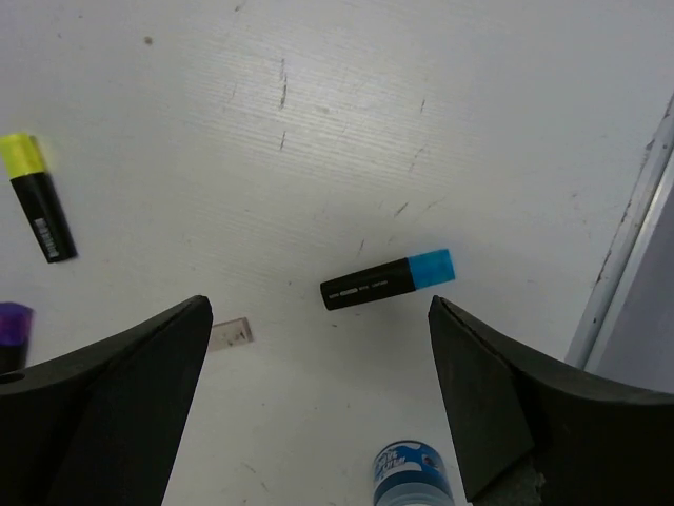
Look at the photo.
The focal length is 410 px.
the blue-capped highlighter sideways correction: Right by 60mm
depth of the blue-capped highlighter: 319mm
